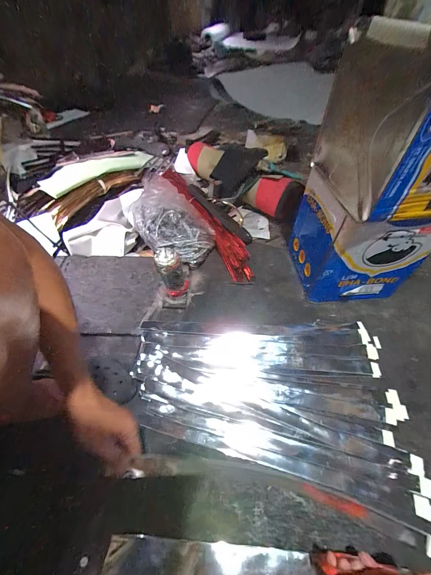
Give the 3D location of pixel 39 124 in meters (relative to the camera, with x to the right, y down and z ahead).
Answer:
(-0.621, -0.574, 0.888)

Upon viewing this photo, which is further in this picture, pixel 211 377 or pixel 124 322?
pixel 124 322

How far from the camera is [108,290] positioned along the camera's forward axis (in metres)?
0.651

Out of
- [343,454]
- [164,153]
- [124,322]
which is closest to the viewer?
[343,454]

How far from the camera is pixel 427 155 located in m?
0.360

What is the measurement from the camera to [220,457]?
46.7 centimetres

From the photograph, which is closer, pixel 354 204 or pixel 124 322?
pixel 354 204

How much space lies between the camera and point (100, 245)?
0.719 m

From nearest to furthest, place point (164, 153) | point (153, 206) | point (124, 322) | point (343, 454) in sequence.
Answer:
point (343, 454), point (124, 322), point (153, 206), point (164, 153)

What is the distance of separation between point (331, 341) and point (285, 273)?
210 mm

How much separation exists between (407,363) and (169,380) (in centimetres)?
52.2

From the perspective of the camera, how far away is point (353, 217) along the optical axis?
465 millimetres

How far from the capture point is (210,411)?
50.9 cm

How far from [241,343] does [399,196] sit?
1.325 ft

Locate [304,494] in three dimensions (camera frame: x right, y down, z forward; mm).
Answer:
(152, 353, 430)

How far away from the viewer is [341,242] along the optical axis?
51.0 cm

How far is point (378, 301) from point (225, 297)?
39.4cm

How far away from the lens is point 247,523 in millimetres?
404

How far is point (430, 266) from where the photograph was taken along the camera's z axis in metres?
0.722

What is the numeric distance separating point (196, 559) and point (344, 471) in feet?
0.919

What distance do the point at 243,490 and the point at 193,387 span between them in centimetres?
19.2

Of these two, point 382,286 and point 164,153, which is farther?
point 164,153

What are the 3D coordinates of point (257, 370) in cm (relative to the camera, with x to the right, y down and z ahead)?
(9.2, 18.2, 54.9)
